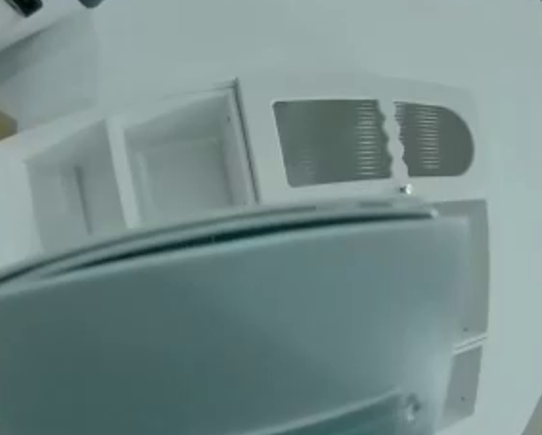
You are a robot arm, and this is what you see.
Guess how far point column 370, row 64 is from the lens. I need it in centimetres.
Approximately 94.8 centimetres.

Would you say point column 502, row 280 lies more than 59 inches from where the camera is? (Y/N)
N.

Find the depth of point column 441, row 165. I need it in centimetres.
Approximately 70.7 centimetres.

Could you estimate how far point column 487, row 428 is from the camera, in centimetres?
Approximately 106.3 centimetres.

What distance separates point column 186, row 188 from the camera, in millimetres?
Approximately 792 millimetres.

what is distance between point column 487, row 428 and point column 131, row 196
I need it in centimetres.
Approximately 187.9 centimetres.

